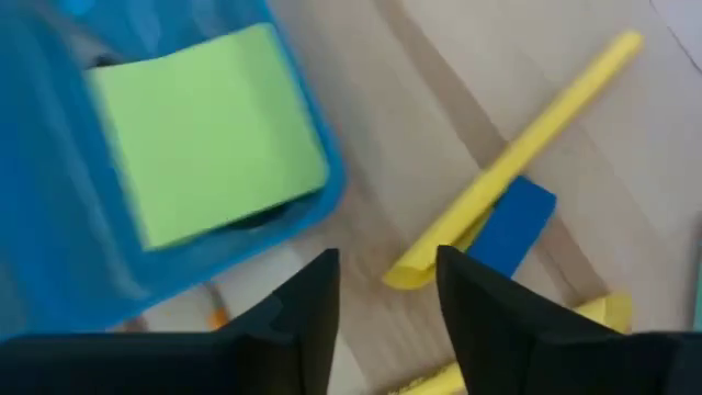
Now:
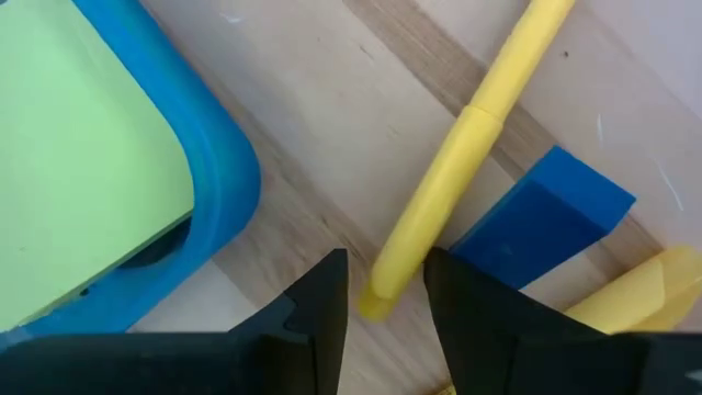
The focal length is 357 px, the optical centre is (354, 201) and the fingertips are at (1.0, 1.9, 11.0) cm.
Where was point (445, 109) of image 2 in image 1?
[475, 162]
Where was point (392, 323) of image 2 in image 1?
[411, 310]
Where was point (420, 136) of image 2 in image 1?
[456, 179]
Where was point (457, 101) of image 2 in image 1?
[484, 160]
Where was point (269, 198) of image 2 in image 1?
[345, 200]
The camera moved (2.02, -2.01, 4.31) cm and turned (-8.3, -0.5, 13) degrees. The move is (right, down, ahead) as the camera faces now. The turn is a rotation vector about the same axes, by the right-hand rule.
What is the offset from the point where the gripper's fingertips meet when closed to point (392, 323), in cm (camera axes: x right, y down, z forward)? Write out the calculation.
Same point in image 1: (411, 310)
Lens distortion: small
With the camera's turn undone = (411, 310) rotated by (8.3, 0.5, -13) degrees = (429, 241)
Parallax in y = 241 - 323 = -82 px
Pixels from centre = 241 - 201 = 40 px
Depth = (focal length * move down - pixels from centre * move ahead) / parallax = (357 * (-2.01) - 40 * 4.31) / (-82) = (-717.57 - 172.4) / (-82) = -889.97 / (-82) = 10.9 cm
Right of the camera = (x - centre x) * depth / focal length = (392 - 354) * 10.9 / 357 = 1.2 cm
Down from the camera = (y - centre y) * depth / focal length = (323 - 201) * 10.9 / 357 = 3.7 cm
Offset = (right, down, depth) - fingertips = (1.2, 3.7, 10.9) - (1.0, 1.9, 11.0) = (0.2, 1.8, -0.1) cm
Would closing now pinch that exact spot? maybe
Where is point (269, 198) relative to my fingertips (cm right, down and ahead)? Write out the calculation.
Same point in image 1: (345, 200)
Lens distortion: small
With the camera's turn undone = (345, 200) rotated by (8.3, 0.5, -13) degrees = (342, 150)
Parallax in x = 342 - 269 = 73 px
Pixels from centre = 342 - 354 = -12 px
Depth = (focal length * move right - pixels from centre * move ahead) / parallax = (357 * 2.02 - (-12) * 4.31) / 73 = (721.14 - (-51.72)) / 73 = 772.86 / 73 = 10.6 cm
Right of the camera = (x - centre x) * depth / focal length = (269 - 354) * 10.6 / 357 = -2.5 cm
Down from the camera = (y - centre y) * depth / focal length = (198 - 201) * 10.6 / 357 = -0.1 cm
Offset = (right, down, depth) - fingertips = (-2.5, -0.1, 10.6) - (1.0, 1.9, 11.0) = (-3.5, -2.0, -0.4) cm
Would closing now pinch that exact spot? no
